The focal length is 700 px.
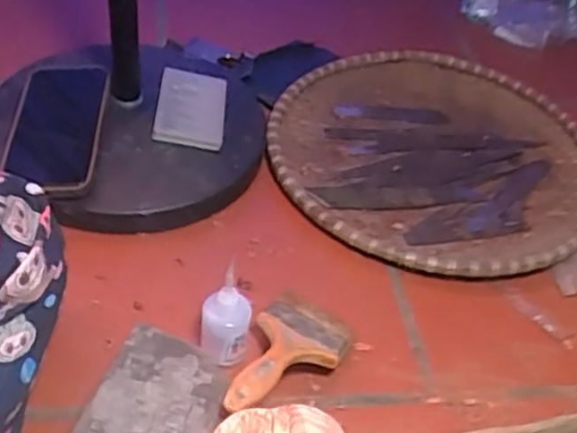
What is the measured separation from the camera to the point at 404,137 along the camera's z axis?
73.8 centimetres

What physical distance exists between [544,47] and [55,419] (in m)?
0.733

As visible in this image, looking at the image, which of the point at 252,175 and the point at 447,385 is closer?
the point at 447,385

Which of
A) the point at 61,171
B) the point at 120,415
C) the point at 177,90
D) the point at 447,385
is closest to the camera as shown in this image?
the point at 120,415

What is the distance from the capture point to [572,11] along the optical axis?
2.931 ft

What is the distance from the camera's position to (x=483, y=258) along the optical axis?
600mm

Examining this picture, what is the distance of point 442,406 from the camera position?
1.725 feet

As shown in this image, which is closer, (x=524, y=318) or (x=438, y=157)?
(x=524, y=318)

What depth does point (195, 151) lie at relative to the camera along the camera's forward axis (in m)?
0.637

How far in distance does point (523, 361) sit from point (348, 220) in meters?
0.192

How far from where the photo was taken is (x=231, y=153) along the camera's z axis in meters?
0.638

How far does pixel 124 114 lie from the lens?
640 mm

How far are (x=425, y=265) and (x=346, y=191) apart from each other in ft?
0.379

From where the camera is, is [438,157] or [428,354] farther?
[438,157]

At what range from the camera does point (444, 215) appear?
0.661 meters

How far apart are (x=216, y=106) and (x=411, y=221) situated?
210 mm

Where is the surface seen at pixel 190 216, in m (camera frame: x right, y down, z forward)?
(-0.086, 0.000, 0.615)

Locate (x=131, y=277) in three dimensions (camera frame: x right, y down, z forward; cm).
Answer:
(-12.8, 5.0, 56.7)

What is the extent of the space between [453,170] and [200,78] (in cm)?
26.7

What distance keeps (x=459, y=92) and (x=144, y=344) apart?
493 mm

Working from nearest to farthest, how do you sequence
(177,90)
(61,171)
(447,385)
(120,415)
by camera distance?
(120,415) → (447,385) → (61,171) → (177,90)

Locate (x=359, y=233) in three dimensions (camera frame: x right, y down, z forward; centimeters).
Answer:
(6.2, 1.4, 61.3)

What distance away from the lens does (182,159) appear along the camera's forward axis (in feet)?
2.082
